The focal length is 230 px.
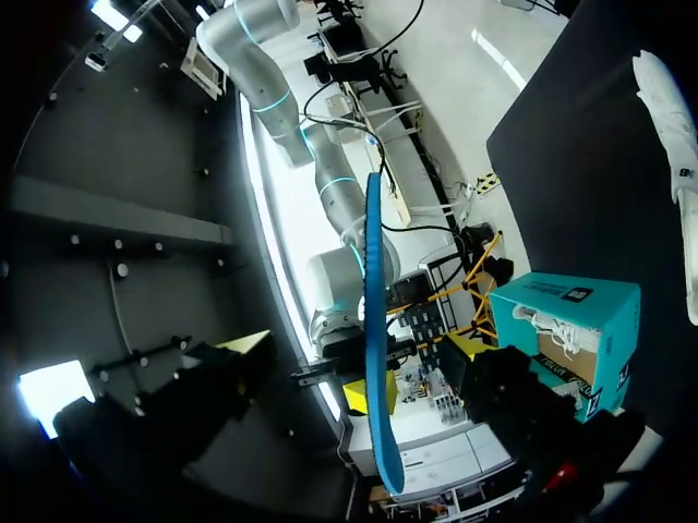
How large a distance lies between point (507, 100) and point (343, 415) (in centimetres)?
451.2

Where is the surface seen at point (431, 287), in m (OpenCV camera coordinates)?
(0.887, 0.356, 2.529)

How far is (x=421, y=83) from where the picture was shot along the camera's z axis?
197.9 cm

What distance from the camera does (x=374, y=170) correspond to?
3.062m

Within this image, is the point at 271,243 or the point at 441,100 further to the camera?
the point at 271,243

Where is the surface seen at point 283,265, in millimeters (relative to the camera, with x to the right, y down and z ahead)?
(-974, 125, 3039)

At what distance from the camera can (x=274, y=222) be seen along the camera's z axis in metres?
3.256

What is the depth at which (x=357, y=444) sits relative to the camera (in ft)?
9.163

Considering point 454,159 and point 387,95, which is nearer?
point 454,159

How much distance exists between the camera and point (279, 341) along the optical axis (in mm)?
3022

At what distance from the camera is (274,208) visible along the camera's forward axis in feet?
10.693

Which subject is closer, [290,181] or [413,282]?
[413,282]

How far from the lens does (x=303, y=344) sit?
9.515 ft

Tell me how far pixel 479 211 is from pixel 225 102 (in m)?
4.610

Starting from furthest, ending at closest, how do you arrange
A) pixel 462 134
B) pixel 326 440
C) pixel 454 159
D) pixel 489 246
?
pixel 326 440
pixel 454 159
pixel 489 246
pixel 462 134

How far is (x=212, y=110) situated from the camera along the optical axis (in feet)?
10.192

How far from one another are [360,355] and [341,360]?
21mm

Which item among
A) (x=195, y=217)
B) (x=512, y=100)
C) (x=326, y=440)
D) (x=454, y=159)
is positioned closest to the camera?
(x=512, y=100)

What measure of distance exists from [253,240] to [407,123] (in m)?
2.905

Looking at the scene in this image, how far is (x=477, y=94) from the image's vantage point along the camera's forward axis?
1255mm

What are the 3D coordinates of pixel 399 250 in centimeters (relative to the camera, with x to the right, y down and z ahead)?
(60.7, -8.2, 303.4)

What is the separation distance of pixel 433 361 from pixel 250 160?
12.617 ft

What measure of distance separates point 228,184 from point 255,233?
102.5 cm
